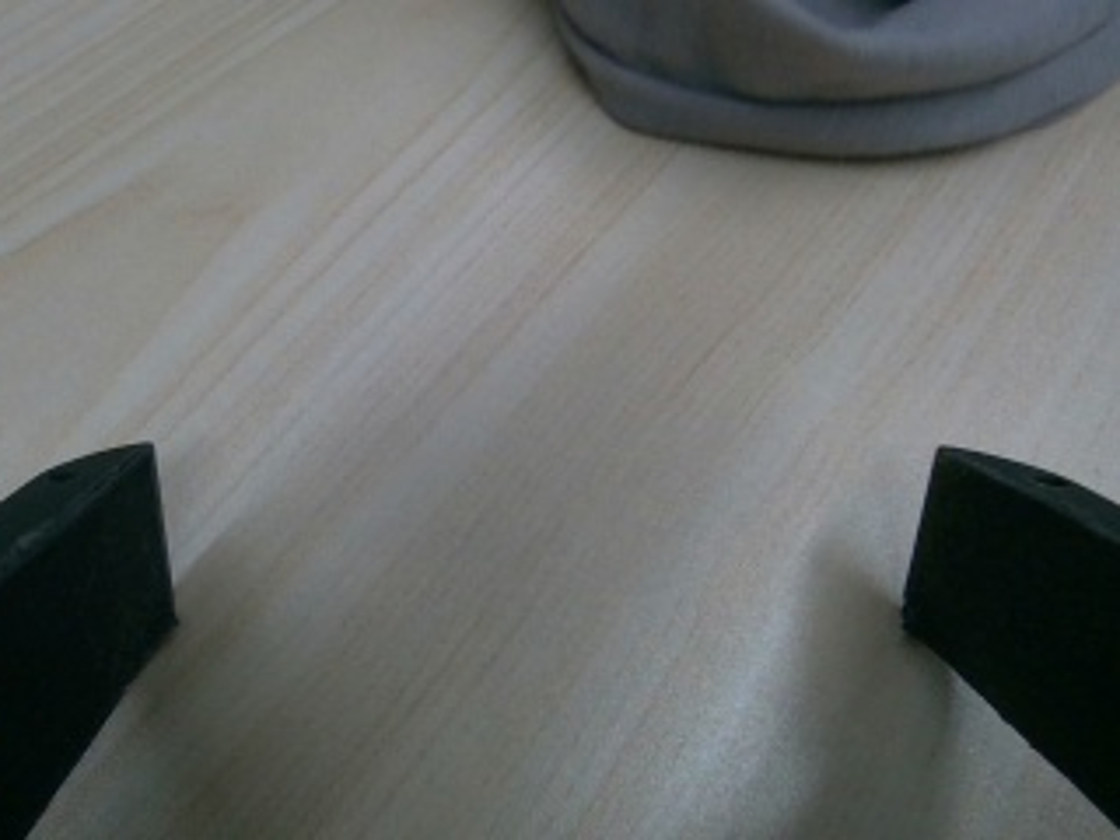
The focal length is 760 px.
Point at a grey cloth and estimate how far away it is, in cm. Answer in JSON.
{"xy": [799, 78], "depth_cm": 12.2}
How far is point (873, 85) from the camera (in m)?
0.121
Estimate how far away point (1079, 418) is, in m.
0.109
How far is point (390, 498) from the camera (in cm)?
10.3
